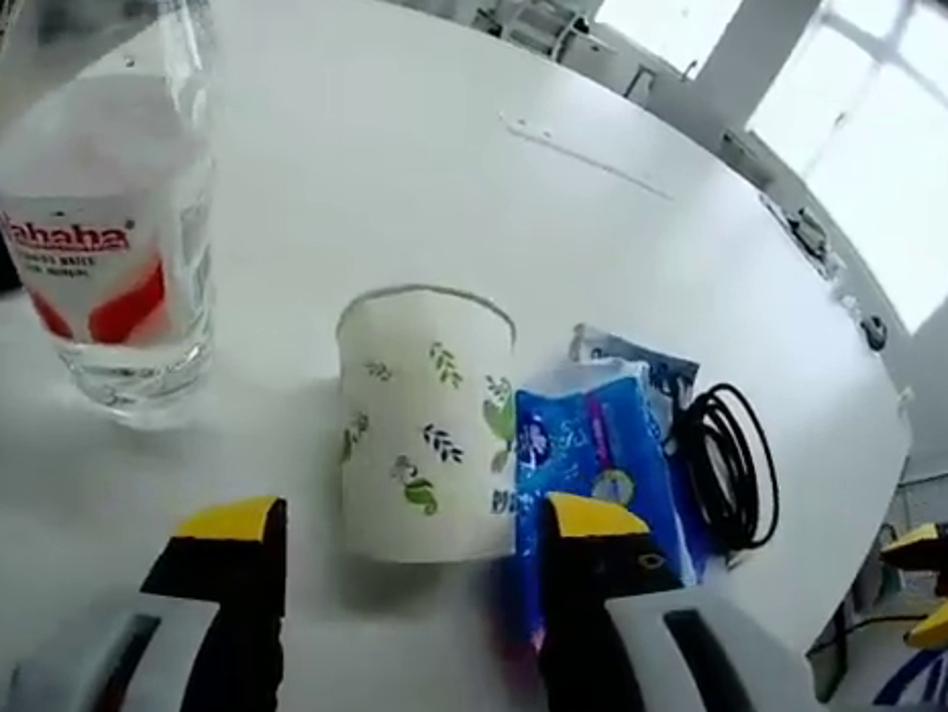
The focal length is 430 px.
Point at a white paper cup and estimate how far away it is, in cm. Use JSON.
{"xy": [429, 468], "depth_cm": 10.7}
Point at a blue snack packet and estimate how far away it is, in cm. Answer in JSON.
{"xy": [588, 443], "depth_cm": 16.1}
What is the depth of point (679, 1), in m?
2.43
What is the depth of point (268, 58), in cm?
37.7
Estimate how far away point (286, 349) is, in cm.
17.9
